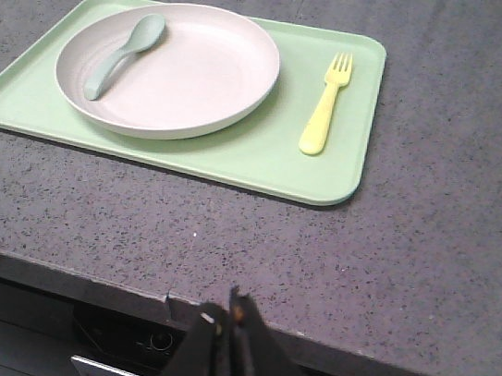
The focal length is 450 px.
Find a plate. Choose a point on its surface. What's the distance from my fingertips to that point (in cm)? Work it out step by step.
Where the fingertips would meet: pixel (230, 335), depth ~ 11.7 cm
Plate: pixel (210, 69), depth ~ 49.0 cm
Forward = object depth - fingertip depth = 49.0 - 11.7 = 37.3 cm
Right of the fingertips ~ -1.2 cm
Down from the fingertips ~ -18.4 cm
Straight-line distance = sqrt(forward**2 + right**2 + down**2) = sqrt(37.3**2 + (-1.2)**2 + (-18.4)**2) = 41.6 cm
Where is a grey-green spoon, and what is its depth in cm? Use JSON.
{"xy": [146, 31], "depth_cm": 51.3}
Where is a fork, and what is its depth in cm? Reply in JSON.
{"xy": [337, 76], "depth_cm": 47.9}
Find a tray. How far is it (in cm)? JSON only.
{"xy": [253, 154], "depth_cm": 41.0}
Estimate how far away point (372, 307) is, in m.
0.315
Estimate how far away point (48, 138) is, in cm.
41.5
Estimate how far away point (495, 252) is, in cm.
34.2
